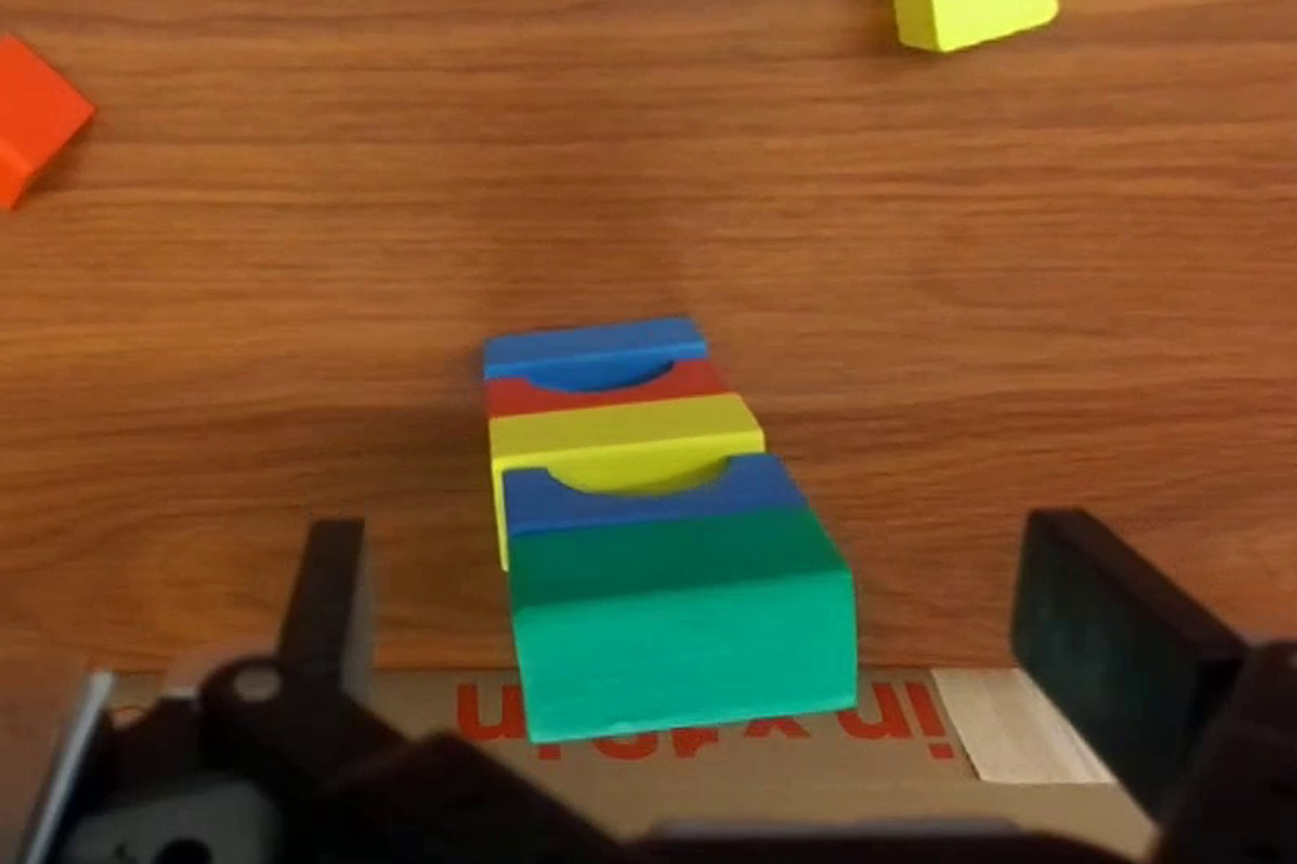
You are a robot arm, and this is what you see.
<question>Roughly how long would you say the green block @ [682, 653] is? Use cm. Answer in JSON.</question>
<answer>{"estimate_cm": 6.0}</answer>
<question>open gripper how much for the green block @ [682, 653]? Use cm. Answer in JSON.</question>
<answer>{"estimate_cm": 3.8}</answer>
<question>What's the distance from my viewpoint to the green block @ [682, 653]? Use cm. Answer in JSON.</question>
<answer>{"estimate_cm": 21.6}</answer>
